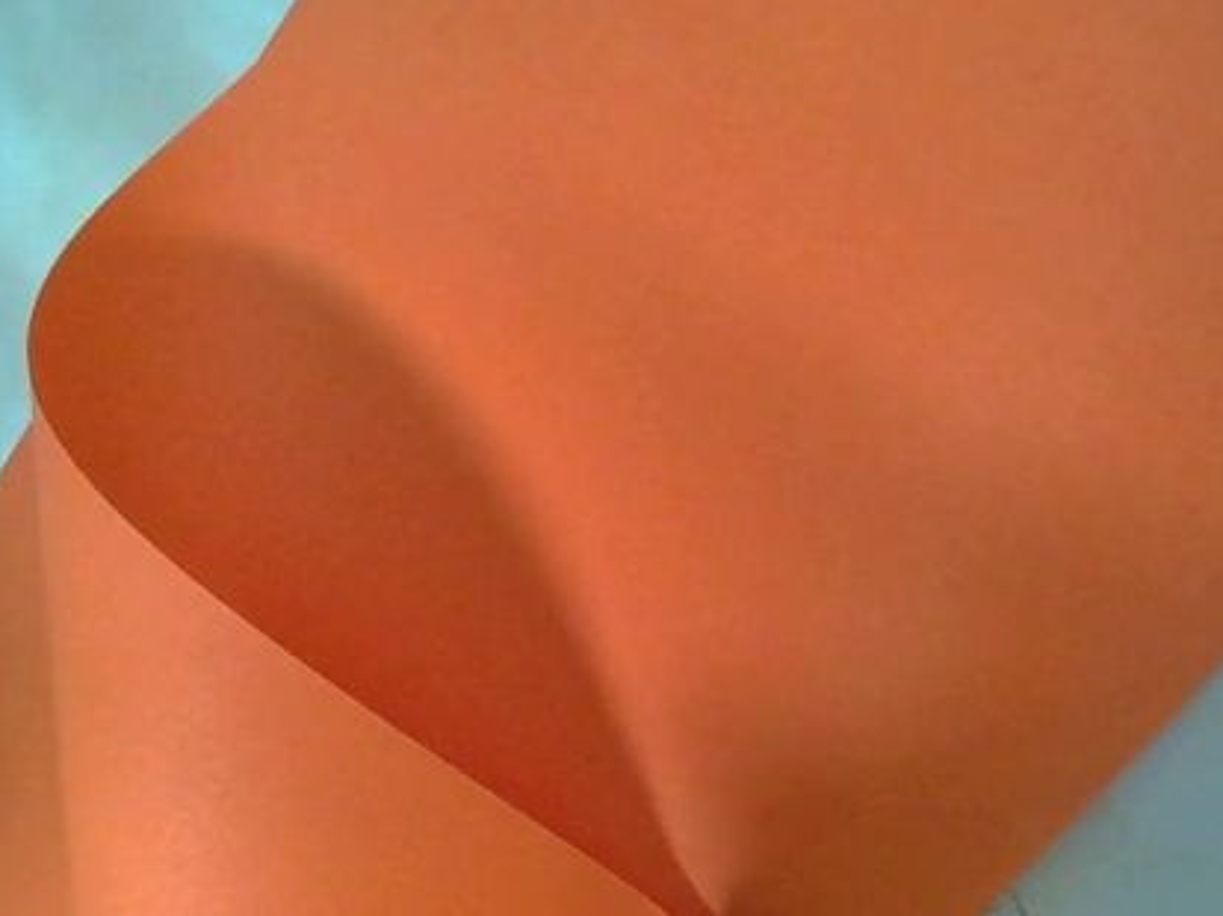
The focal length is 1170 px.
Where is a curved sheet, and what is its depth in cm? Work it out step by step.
Pixel: (745, 347)
Edges: (234, 86), (1035, 852)
Apparent size = sqrt((1035 - 234)^2 + (852 - 86)^2) = 1108 px
Physical size ≈ 9.5 cm
Distance from the camera = focal length * physical size / apparent size = 1170 * 9.5 / 1108 = 10.0 cm
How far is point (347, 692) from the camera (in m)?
0.101
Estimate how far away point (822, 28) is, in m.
0.089
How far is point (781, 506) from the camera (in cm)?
9.1
